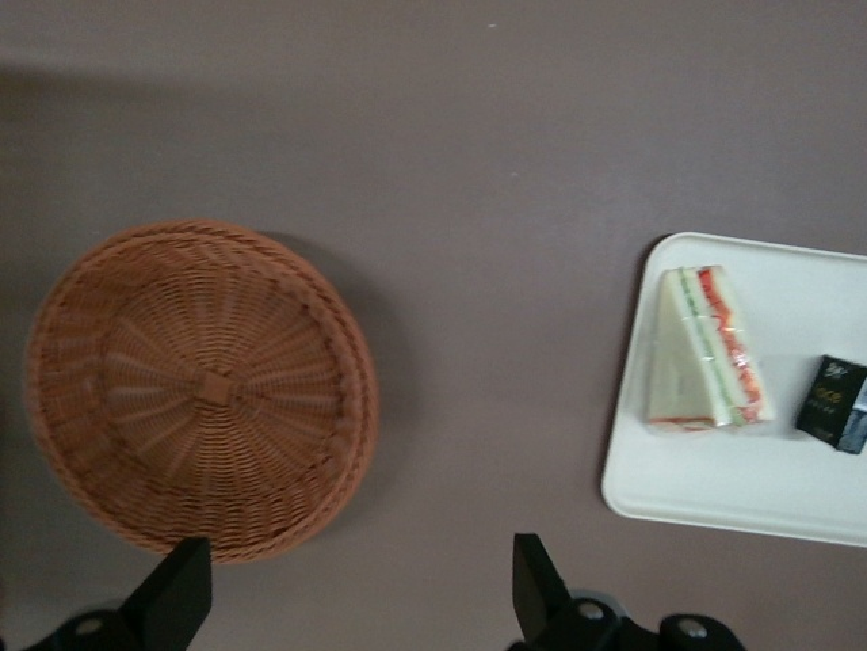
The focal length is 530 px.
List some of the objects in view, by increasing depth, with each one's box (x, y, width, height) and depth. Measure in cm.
small black box: [795, 355, 72, 99]; 44.2 cm
white tray: [603, 233, 264, 314]; 46.4 cm
brown wicker basket: [27, 220, 351, 343]; 46.8 cm

